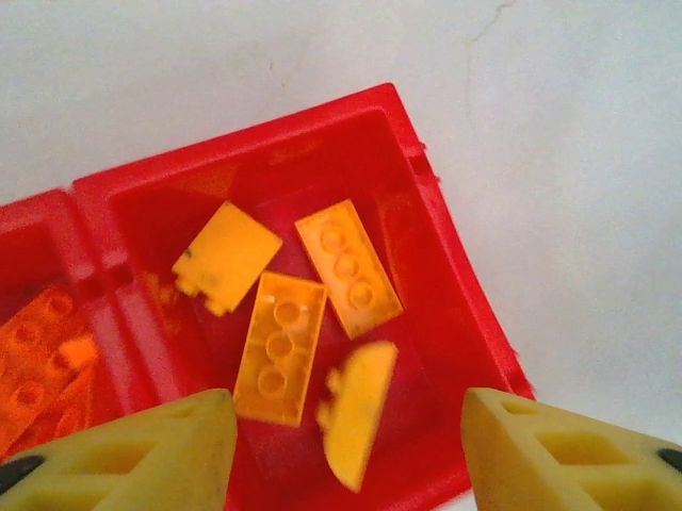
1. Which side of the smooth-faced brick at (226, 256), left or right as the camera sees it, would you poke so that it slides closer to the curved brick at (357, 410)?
left
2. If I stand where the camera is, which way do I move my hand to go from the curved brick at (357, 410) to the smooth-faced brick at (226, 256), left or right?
left
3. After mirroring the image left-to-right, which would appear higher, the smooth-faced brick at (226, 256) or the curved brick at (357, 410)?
the smooth-faced brick
